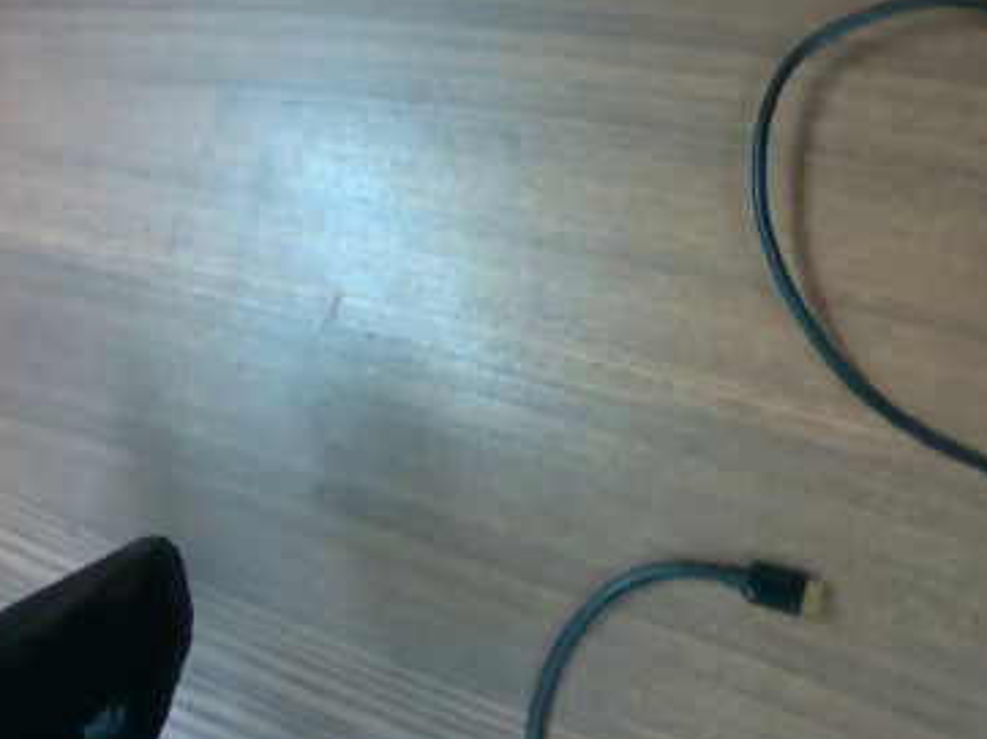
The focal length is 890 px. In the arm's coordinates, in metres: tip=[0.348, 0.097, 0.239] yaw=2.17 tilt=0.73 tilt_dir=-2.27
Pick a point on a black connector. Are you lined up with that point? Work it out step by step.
Black connector: at (783, 590)
Going straight down, the gripper lands at: (779, 530)
Error right in the picture ≈ 0.001 m
Error up in the picture ≈ -0.021 m
Picture right, in the arm's axes = (cos(yaw), sin(yaw)) = (cos(2.17), sin(2.17)) = (-0.564, 0.826)
Picture up, in the arm's axes = (-sin(yaw), cos(yaw)) = (-0.826, -0.564)
Move = error right × picture right + error up × picture up = 0.001 × (-0.564, 0.826) + (-0.021) × (-0.826, -0.564) = (0.017, 0.013) m
Target = tip + move = (0.348, 0.097) + (0.017, 0.013) = (0.365, 0.110) m
Distance to move = √(0.017² + 0.013²) = 0.021 m
Lined up (within 0.02 m)? 0.021 ≥ 0.02, so no
